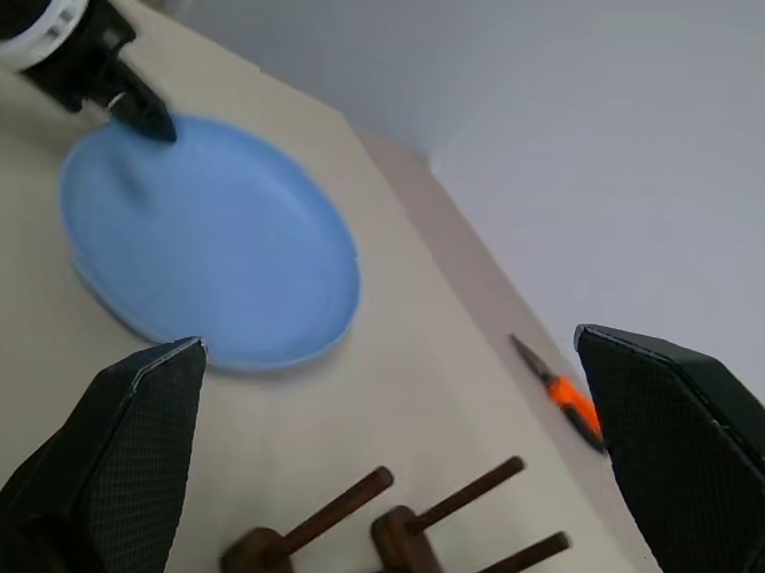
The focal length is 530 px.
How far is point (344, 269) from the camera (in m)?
0.409
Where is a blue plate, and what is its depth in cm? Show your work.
Position in the image: (204, 234)
Opposite edges: (60, 180), (358, 299)
Apparent size = sqrt((358 - 60)**2 + (299 - 180)**2) = 321 px
Physical size ~ 20.4 cm
Distance = focal length * physical size / apparent size = 530 * 20.4 / 321 = 33.7 cm
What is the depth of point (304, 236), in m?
0.421
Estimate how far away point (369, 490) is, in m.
0.198
